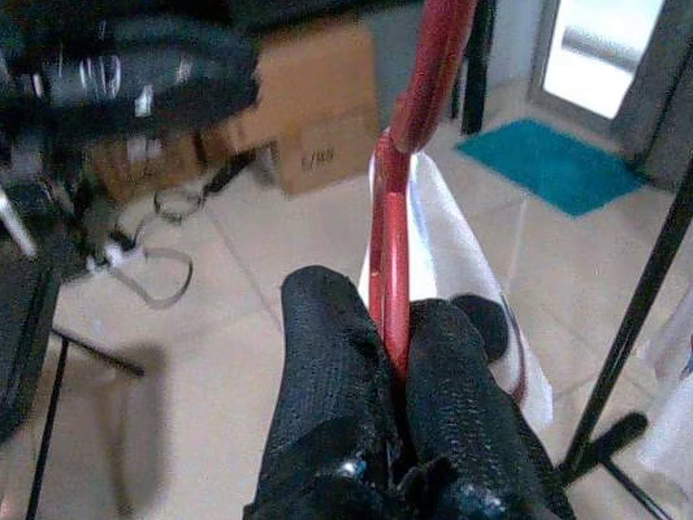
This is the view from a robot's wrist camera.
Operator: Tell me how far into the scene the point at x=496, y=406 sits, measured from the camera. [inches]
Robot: 2.6 in
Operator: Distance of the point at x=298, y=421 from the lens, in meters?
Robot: 0.063 m
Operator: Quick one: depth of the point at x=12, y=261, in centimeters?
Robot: 89.8 cm
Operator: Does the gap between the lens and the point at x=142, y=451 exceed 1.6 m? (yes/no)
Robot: No
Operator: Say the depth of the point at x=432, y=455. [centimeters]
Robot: 6.1 cm
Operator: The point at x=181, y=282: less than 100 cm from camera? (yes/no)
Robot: No
